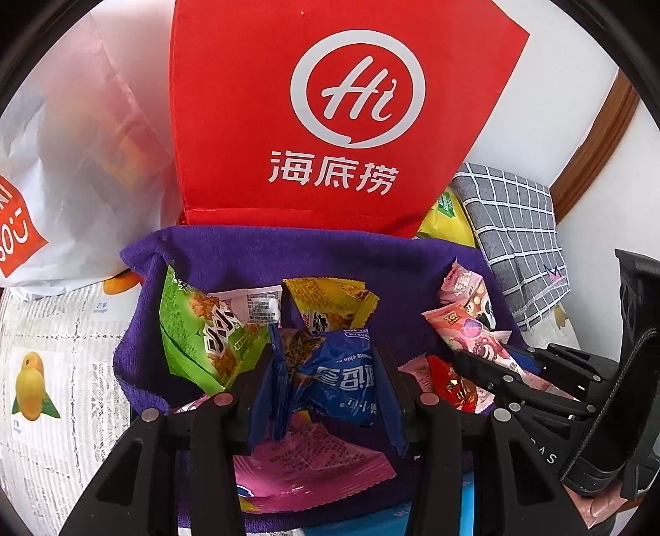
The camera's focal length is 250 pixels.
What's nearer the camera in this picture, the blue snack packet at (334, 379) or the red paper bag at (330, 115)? The blue snack packet.
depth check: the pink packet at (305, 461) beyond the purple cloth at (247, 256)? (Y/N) N.
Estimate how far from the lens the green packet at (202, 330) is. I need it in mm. Roughly 107 mm.
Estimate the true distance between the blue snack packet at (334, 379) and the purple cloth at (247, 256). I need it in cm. Roughly 13.5 cm.
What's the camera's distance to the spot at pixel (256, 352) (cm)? Roughly 12.9 cm.
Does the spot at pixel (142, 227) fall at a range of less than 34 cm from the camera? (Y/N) Y.
